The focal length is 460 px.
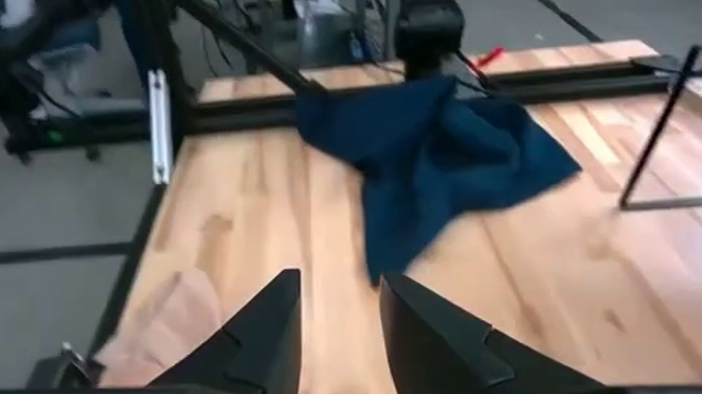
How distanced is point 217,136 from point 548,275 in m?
0.471

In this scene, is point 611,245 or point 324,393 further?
point 611,245

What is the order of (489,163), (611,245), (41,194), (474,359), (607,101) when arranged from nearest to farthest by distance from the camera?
(474,359)
(611,245)
(489,163)
(607,101)
(41,194)

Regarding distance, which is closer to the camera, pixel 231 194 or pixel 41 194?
pixel 231 194

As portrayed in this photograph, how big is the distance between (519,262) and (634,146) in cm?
26.4

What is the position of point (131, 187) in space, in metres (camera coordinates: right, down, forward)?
(-0.938, -0.040, 1.890)

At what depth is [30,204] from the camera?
1822 millimetres

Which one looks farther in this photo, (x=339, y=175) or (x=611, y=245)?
(x=339, y=175)

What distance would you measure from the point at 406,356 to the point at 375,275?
0.365m

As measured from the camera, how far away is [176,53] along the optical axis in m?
0.603

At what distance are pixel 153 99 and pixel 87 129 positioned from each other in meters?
0.145

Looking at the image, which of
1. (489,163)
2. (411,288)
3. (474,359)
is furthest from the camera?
(489,163)

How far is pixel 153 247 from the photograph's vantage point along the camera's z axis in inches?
19.62

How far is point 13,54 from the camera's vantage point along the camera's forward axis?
1.884ft

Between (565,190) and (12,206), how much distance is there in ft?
6.943

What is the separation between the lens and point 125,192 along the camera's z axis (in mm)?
1865

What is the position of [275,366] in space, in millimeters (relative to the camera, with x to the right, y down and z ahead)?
(-10, 23, 61)

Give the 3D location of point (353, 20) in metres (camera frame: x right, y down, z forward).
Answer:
(0.010, -0.994, 2.639)

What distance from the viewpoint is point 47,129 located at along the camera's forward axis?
2.153 feet

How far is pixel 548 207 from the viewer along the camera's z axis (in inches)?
20.71

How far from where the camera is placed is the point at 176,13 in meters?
0.575

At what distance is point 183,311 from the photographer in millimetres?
404

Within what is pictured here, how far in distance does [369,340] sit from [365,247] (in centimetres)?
11.1
